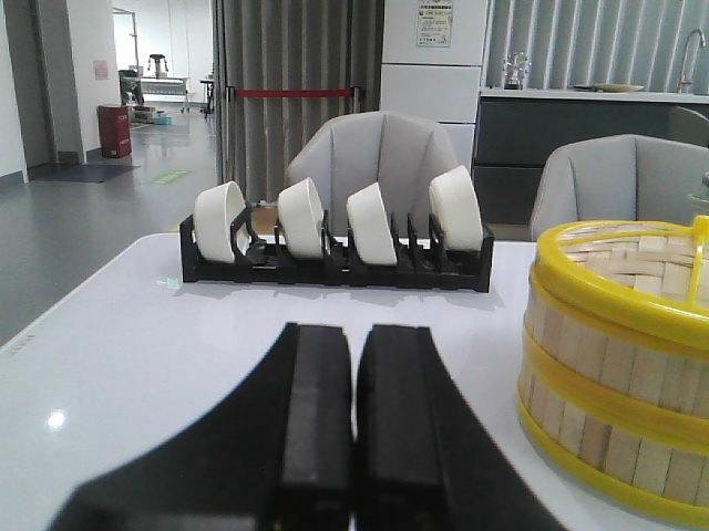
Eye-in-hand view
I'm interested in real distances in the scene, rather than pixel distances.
Straight-line distance, the spot at (276, 285) to the spot at (126, 387)? A rough figure will do. Reply in plain English. 262 millimeters
Let me know the depth of the spot at (243, 418). A rough figure will do. Reply in plain English. Maybe 90 millimeters.
Where along the depth axis is the spot at (377, 478), counting from the camera? A rough figure will do. Reply in plain English. About 82 millimeters.
Can you tell how far the spot at (276, 285) is from the camera? A rough figure will do. Reply in plain English. Approximately 713 millimeters.
